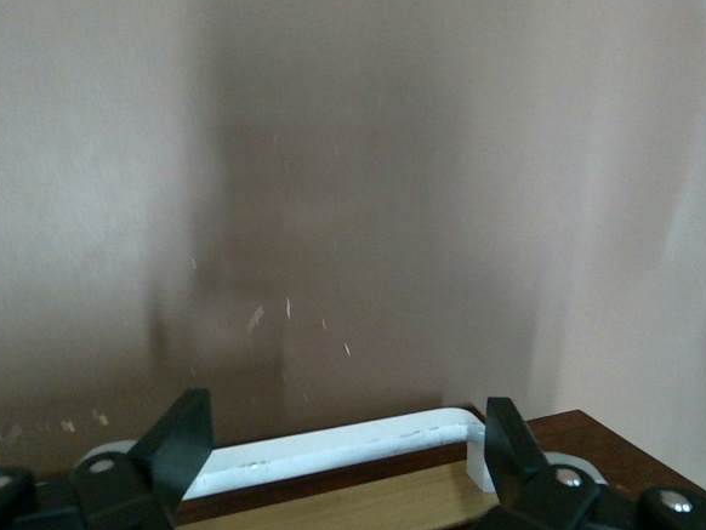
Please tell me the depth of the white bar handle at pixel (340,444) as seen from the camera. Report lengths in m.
0.234 meters
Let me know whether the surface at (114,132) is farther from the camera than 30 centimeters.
no
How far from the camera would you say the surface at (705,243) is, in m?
0.395 meters
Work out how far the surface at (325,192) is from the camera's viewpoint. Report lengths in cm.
28.5 centimeters
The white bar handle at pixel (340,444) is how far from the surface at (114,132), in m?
0.198 meters
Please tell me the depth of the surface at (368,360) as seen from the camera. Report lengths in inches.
12.6 inches
